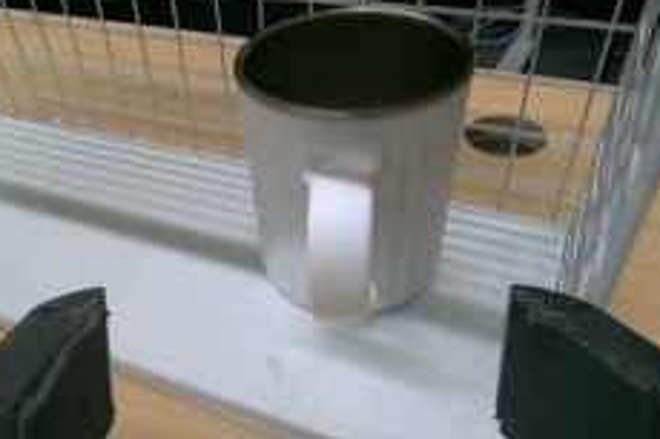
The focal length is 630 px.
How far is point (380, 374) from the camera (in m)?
0.250
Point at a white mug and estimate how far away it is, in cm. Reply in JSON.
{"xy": [354, 73], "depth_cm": 26.7}
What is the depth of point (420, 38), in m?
0.245
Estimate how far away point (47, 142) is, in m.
0.404
